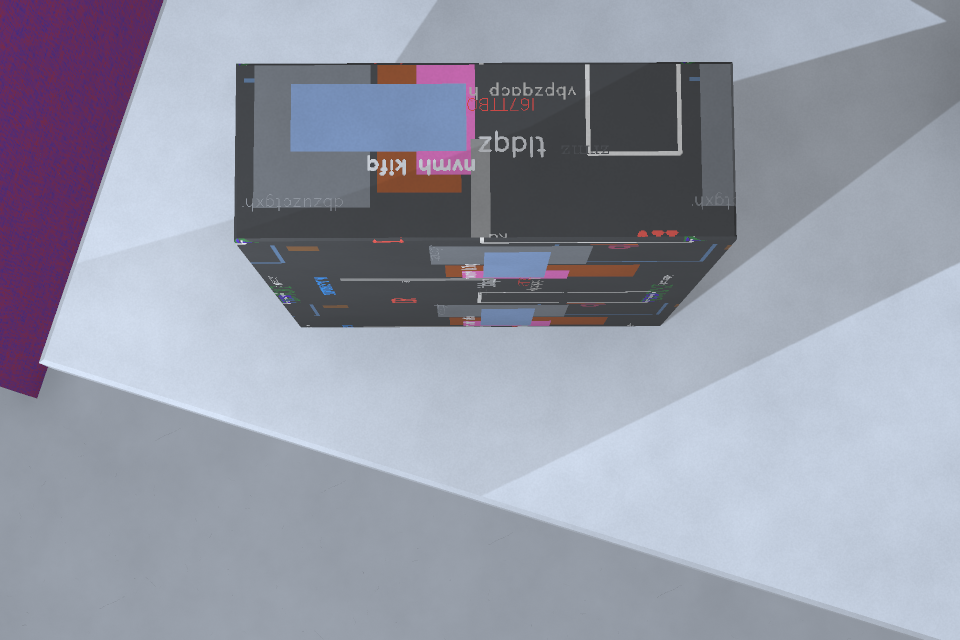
**Question:** What's the depth to the box at x=484, y=190 in inches?
**Answer:** Approximately 20.7 in.

**Question:** The point at x=303, y=194 is less than 10 in from camera, true? True or false?
**Answer:** False.

**Question:** the point at x=193, y=352 further from lens than the point at x=0, y=618
True or false?
**Answer:** False.

